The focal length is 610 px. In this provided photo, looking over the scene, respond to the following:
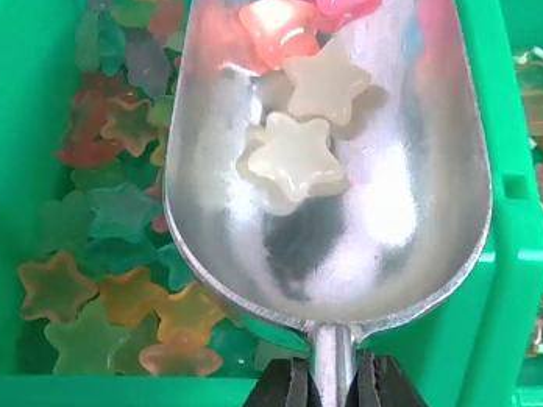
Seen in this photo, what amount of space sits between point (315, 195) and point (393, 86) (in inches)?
1.20

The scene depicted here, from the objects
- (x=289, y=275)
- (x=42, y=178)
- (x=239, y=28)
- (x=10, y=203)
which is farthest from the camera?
(x=42, y=178)

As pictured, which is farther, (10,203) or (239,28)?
(10,203)

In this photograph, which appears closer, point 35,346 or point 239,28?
point 239,28

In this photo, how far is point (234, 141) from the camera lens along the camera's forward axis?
0.391 feet

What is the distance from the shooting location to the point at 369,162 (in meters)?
0.117

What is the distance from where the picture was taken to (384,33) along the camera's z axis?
0.430 ft

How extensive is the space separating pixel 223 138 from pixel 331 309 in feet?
0.132

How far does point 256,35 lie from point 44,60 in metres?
0.077

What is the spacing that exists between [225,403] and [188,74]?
7.3 centimetres

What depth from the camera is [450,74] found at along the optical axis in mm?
120

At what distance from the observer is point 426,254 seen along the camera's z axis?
0.104 m

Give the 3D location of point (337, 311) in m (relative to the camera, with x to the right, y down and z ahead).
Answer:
(0.011, 0.017, 0.098)

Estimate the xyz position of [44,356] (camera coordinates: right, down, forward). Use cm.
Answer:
(-6.2, 4.2, 17.6)

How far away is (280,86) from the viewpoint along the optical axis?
12.7 cm

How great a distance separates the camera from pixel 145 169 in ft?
0.678

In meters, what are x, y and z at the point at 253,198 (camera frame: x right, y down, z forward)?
(-0.003, -0.001, 0.114)

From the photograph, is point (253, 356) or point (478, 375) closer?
point (478, 375)

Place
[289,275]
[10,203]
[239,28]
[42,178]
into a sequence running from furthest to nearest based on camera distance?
1. [42,178]
2. [10,203]
3. [239,28]
4. [289,275]

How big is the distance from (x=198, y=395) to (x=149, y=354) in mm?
37

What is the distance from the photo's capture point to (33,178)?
7.07 inches

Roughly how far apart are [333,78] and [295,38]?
0.014 m

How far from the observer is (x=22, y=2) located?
0.156 meters
